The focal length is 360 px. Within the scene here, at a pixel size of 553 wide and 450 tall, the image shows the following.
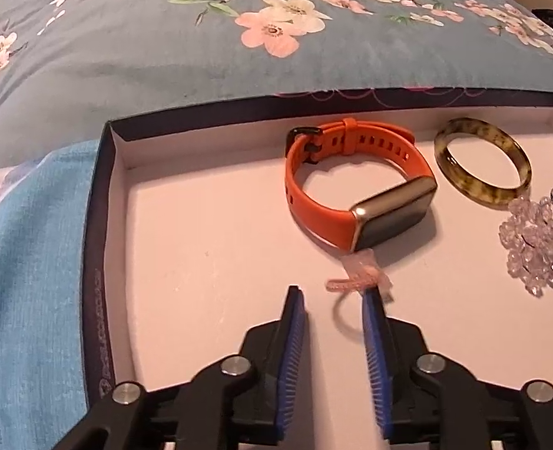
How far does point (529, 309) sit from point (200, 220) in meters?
0.15

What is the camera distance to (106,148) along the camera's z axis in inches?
5.57

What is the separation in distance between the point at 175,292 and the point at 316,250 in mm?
59

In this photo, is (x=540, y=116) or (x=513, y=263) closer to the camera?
(x=513, y=263)

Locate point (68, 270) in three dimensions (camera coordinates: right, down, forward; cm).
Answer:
(-9.1, 2.0, 13.7)

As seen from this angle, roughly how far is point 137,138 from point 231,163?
0.05 metres

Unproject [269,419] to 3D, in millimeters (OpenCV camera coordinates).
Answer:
(-3, 41, 69)

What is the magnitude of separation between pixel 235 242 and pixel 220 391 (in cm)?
8.2

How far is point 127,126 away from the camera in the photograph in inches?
5.94

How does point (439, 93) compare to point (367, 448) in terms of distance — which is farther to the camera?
point (439, 93)

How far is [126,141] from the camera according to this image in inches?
6.10

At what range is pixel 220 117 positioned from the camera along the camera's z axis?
16.0 cm

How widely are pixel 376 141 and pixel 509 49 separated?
521 millimetres

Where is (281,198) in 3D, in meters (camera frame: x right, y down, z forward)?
(0.002, -0.012, 0.162)

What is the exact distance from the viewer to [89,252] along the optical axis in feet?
0.37

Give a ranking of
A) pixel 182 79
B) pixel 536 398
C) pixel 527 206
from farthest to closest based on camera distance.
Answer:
pixel 182 79, pixel 527 206, pixel 536 398

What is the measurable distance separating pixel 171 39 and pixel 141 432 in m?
0.36

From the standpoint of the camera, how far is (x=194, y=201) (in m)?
0.16

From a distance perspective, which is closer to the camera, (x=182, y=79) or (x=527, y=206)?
(x=527, y=206)

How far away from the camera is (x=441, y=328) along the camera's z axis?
0.423 feet

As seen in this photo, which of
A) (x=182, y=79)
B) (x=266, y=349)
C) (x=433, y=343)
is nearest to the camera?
(x=266, y=349)

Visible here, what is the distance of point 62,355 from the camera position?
117 millimetres

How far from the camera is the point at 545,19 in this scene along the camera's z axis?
3.582 feet
